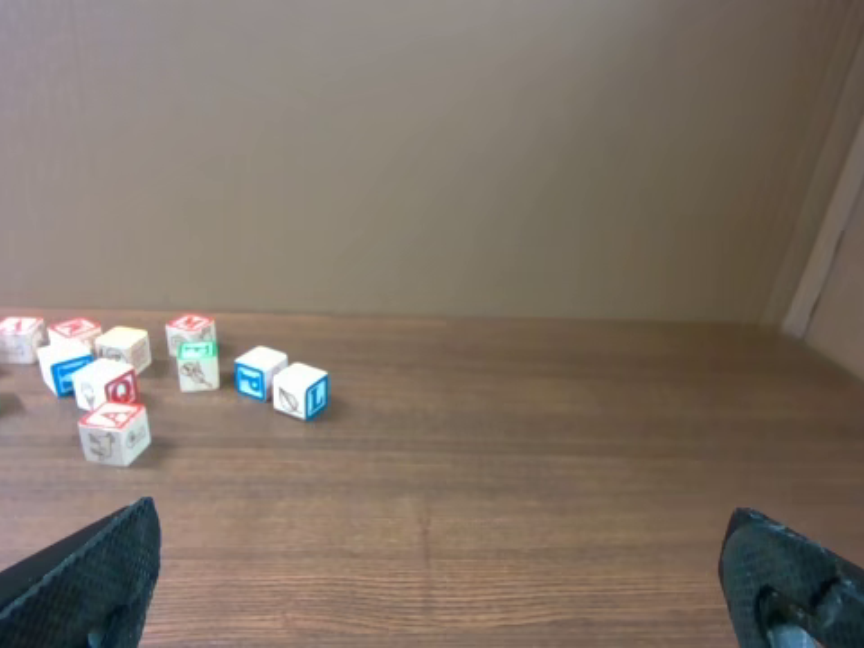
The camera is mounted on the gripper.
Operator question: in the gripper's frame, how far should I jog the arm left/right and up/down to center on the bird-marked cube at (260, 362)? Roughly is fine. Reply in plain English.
Go 147 millimeters left and 152 millimeters down.
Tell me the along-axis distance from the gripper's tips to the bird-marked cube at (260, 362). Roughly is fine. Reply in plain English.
339 millimeters.
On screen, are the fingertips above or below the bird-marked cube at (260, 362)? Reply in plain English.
In the picture, the fingertips are below the bird-marked cube at (260, 362).
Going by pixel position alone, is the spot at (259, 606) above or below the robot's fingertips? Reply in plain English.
In the shot, the spot at (259, 606) is below the robot's fingertips.
